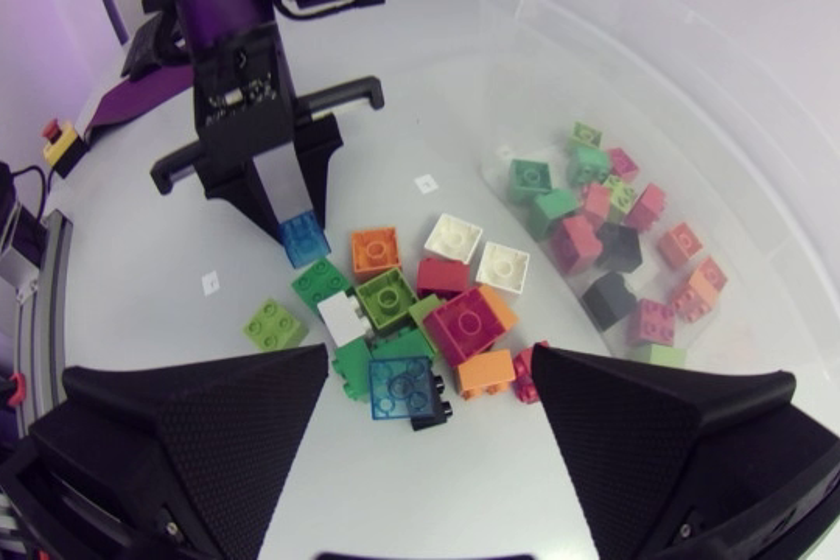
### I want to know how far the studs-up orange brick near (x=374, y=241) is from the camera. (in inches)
10 in

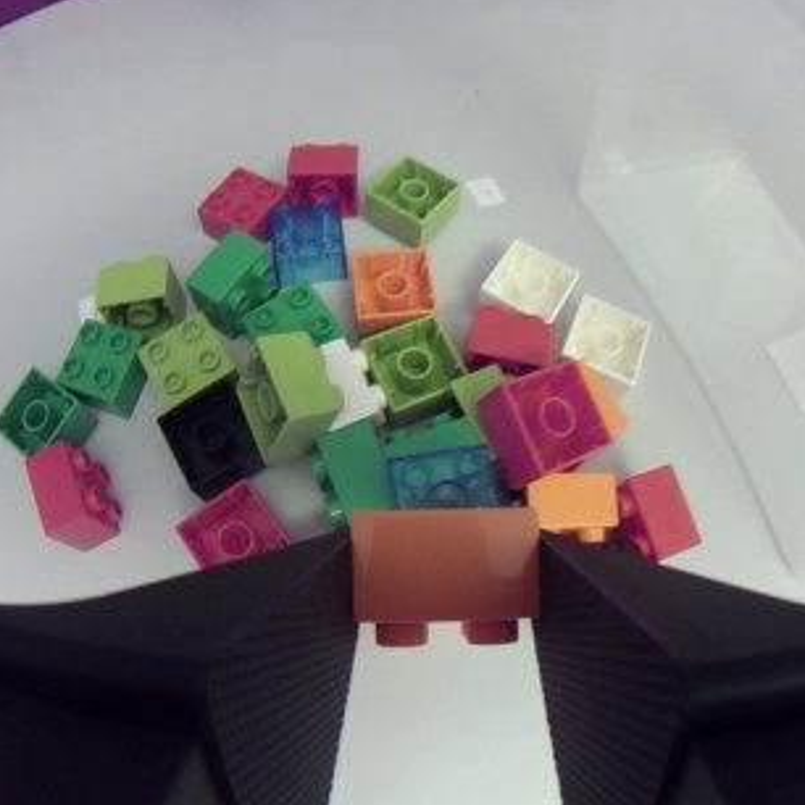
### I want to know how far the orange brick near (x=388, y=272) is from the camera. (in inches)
10 in

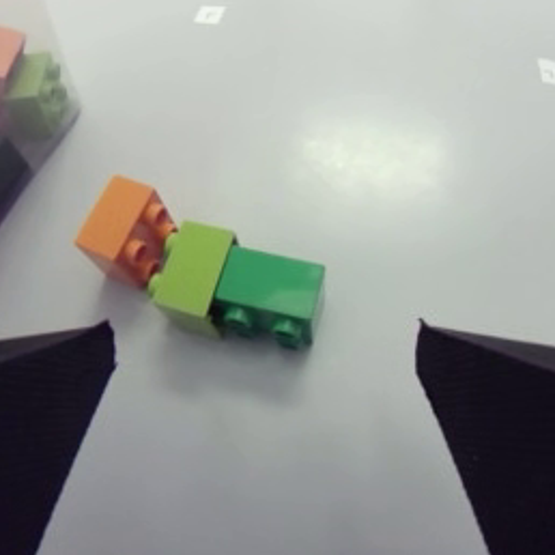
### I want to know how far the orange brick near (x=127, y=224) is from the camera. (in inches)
7 in

